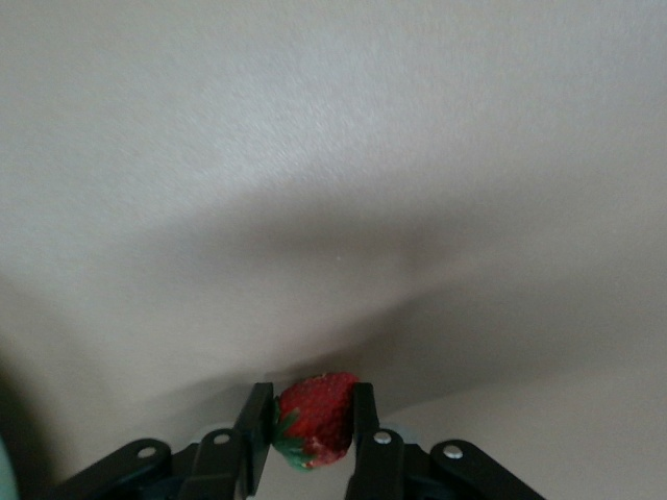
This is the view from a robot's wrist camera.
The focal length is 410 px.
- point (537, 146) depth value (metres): 0.149
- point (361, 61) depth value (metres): 0.143
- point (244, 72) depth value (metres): 0.143
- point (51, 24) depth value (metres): 0.139
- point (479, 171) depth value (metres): 0.150
